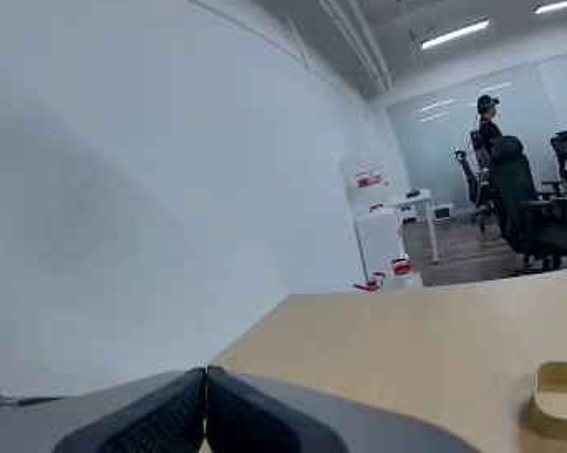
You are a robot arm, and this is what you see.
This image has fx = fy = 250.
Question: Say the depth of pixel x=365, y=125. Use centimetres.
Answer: It's roughly 360.4 centimetres from the lens.

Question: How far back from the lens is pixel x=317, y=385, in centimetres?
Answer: About 45.4 centimetres.

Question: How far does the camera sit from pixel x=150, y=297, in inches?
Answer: Its depth is about 19.5 inches.

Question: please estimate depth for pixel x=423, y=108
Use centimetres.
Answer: The depth is 409.1 centimetres.

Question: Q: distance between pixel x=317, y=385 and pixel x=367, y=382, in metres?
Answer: ~0.095 metres

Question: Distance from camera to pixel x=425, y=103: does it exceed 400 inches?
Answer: No

